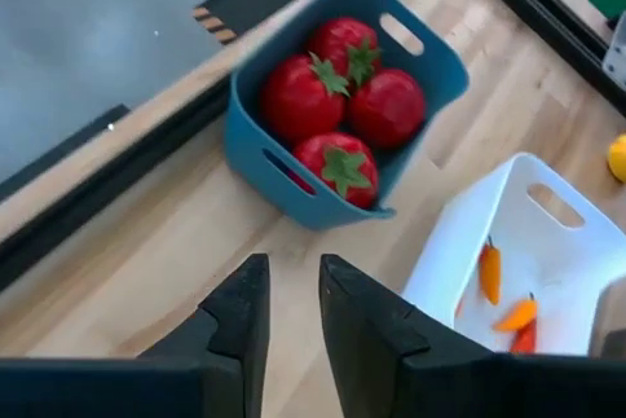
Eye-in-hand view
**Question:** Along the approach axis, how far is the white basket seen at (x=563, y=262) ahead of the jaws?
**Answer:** 9.7 inches

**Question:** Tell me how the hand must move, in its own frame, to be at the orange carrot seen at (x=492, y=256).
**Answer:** 7.9 inches to the right, 4.8 inches down, 9.7 inches forward

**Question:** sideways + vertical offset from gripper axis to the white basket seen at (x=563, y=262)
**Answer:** 10.6 inches to the right, 5.0 inches down

